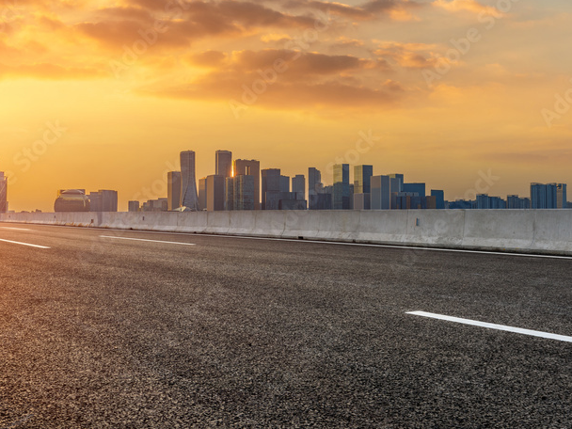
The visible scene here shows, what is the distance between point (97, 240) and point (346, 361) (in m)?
12.7

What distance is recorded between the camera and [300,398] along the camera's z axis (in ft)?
10.5

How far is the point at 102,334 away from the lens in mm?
4645

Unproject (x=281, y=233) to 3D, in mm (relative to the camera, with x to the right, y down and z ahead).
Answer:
(-152, 610, 20085)

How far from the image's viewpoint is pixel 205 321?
5181mm

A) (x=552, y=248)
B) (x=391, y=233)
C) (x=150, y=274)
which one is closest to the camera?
(x=150, y=274)

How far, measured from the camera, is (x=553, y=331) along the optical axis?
5041 millimetres

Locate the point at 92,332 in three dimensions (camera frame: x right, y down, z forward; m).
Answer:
(-1.46, 0.90, 4.71)

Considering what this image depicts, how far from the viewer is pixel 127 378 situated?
3.50 metres

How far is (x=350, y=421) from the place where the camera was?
289cm

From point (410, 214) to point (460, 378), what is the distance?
12.8 m

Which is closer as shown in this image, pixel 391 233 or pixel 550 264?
pixel 550 264

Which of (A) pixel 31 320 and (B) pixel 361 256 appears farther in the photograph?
(B) pixel 361 256

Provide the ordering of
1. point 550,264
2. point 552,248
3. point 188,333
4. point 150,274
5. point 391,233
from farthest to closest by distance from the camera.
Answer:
point 391,233 → point 552,248 → point 550,264 → point 150,274 → point 188,333

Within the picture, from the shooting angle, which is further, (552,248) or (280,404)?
(552,248)

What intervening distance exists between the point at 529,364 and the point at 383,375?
990 millimetres

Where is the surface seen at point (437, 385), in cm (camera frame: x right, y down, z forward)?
(81, 91, 352)

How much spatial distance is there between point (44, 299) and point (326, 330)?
3.06 metres

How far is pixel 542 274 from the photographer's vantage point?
358 inches

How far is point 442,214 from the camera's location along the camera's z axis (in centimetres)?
1560

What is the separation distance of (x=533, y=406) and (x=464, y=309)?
2.83m

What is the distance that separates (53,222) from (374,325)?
40432 mm

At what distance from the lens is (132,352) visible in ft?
13.5
